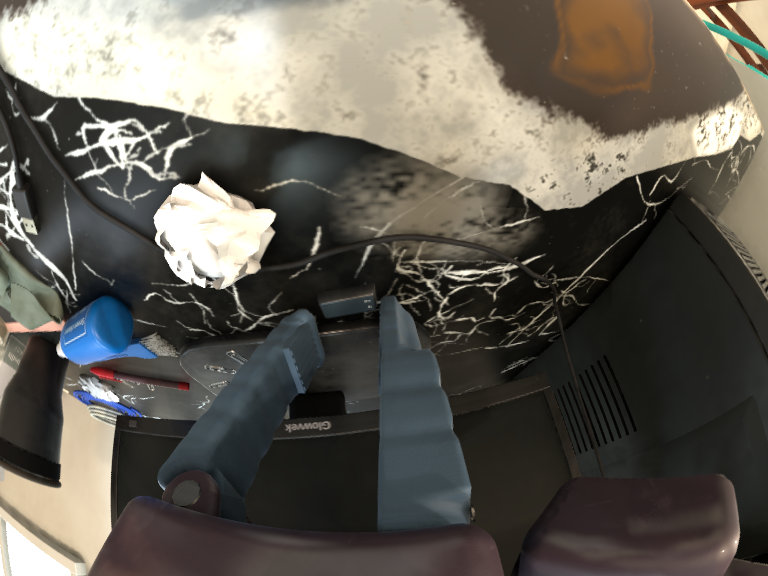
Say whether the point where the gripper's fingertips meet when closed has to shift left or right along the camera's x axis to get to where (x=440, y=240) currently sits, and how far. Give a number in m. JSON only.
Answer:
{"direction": "right", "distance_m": 0.031}

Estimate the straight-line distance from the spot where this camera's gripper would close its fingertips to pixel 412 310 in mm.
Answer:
29

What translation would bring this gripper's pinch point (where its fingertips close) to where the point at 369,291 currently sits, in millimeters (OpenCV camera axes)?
(-9, -20, -16)

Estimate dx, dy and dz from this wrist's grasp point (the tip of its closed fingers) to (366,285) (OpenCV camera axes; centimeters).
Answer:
(-1.1, -2.4, -1.4)

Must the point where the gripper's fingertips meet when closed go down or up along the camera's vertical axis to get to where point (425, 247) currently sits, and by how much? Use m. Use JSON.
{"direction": "up", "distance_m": 0.045}

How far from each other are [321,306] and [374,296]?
3.3cm

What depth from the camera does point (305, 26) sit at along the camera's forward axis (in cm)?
6.7

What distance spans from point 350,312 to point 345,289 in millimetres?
17

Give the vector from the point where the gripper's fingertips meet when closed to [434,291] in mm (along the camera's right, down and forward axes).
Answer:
(35, -20, 5)

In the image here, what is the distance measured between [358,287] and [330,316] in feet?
0.090

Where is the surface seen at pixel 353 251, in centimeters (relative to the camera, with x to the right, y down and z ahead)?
(-1.7, -2.0, 15.6)

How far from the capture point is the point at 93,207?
9.0 centimetres

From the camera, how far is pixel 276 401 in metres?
0.129

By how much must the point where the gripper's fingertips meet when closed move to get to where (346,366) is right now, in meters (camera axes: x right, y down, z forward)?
(-0.032, 0.045, 0.051)

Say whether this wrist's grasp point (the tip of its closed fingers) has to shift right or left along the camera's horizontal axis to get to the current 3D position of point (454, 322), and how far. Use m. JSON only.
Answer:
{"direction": "right", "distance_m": 0.059}

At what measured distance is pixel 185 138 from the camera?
88 mm

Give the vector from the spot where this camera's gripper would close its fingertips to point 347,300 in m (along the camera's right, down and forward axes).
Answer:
(-0.022, -0.015, -0.017)

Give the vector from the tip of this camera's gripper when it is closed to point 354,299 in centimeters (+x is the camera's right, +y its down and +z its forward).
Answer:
(-1.8, -1.6, -1.6)

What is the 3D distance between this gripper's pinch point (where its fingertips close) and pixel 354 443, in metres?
0.109

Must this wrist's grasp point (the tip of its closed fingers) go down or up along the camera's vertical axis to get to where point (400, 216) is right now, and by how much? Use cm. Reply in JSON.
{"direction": "up", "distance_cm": 5.8}
